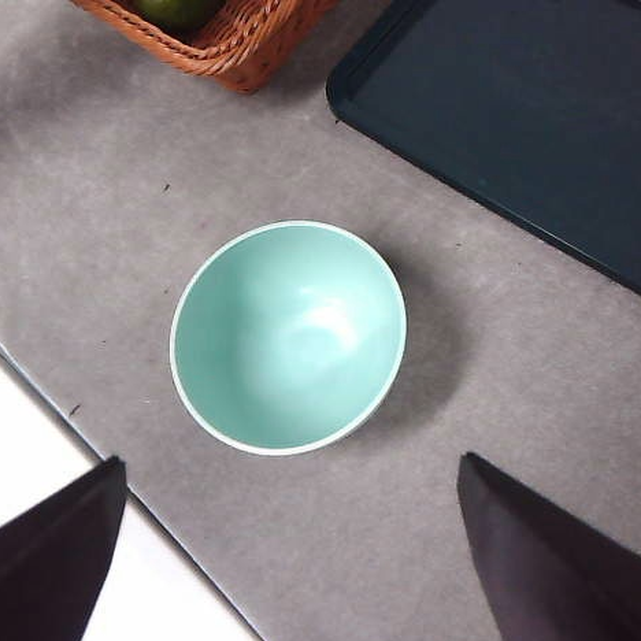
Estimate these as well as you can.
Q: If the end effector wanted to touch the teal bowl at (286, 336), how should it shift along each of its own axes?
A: 0.3 cm to the left, 6.0 cm down, 22.1 cm forward
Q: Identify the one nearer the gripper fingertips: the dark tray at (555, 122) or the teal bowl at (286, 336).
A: the teal bowl
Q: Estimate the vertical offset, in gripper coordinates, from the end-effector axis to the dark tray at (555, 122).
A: 5.3 cm up
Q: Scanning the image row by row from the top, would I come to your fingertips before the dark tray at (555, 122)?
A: no
